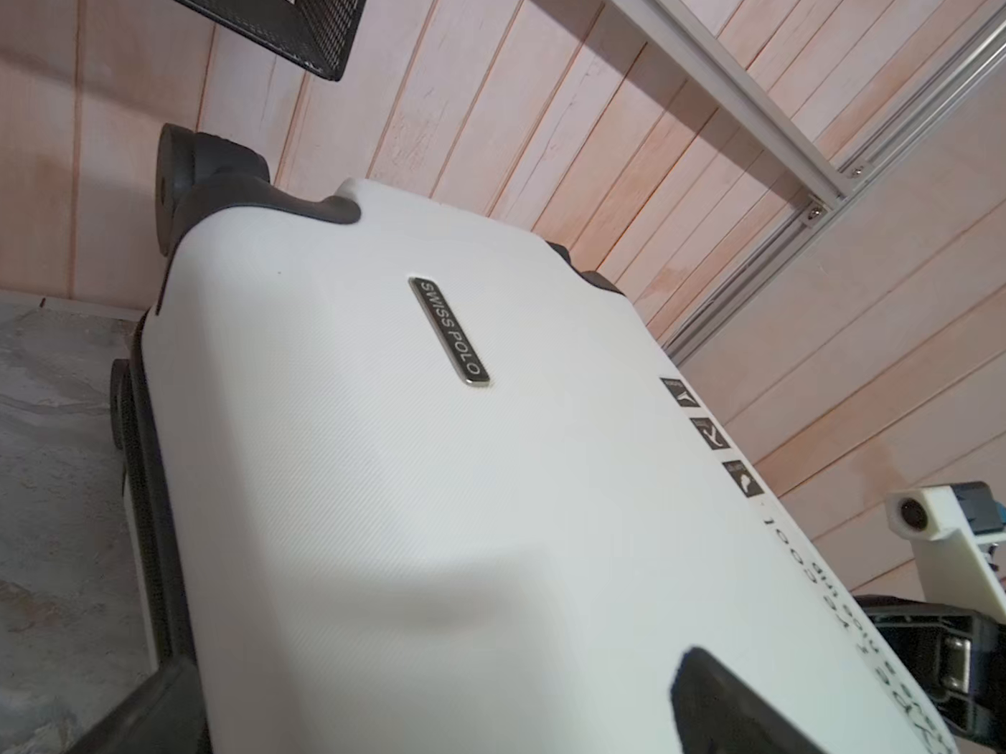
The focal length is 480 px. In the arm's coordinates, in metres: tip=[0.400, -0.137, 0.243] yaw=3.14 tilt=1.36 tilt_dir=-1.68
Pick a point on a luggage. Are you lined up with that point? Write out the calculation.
Luggage: pixel (432, 482)
Spot straight below the gripper: (386, 724)
Error right in the image ≈ 0.009 m
Error up in the image ≈ 0.064 m
Image right, in the arm's axes = (cos(yaw), sin(yaw)) = (cos(3.14), sin(3.14)) = (-1.000, 0.002)
Image up, in the arm's axes = (-sin(yaw), cos(yaw)) = (-0.002, -1.000)
Move = error right · image right + error up · image up = 0.009 · (-1.000, 0.002) + 0.064 · (-0.002, -1.000) = (-0.009, -0.064) m
Goal = tip + move = (0.400, -0.137) + (-0.009, -0.064) = (0.391, -0.201) m
Length of the move = √((-0.009)² + (-0.064)²) = 0.065 m
Lined up (within 0.02 m)? 0.065 ≥ 0.02, so no
